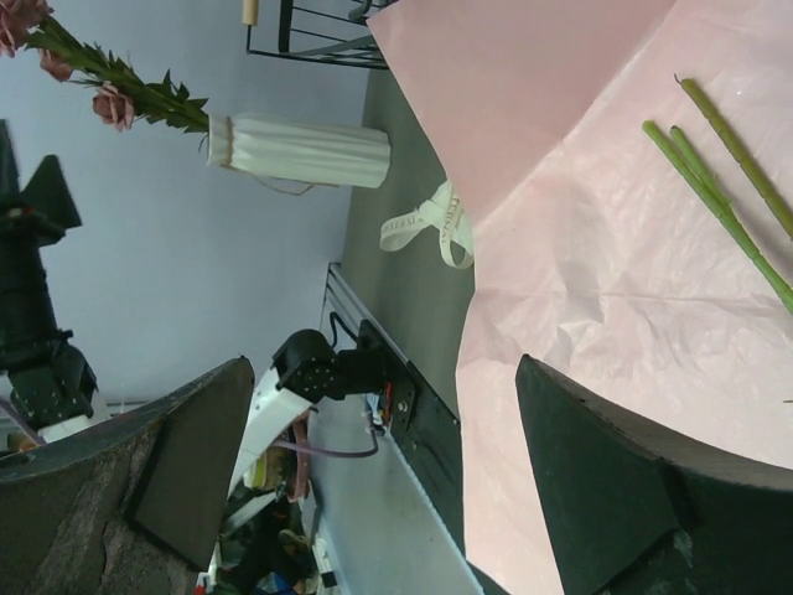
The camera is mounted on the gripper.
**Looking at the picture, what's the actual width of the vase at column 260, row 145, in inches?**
2.9 in.

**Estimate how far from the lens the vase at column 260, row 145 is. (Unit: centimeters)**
60.5 cm.

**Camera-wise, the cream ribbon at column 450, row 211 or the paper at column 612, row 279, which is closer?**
The paper.

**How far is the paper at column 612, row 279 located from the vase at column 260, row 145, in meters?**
0.454 m.

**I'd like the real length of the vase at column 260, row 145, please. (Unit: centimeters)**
23.6 cm.

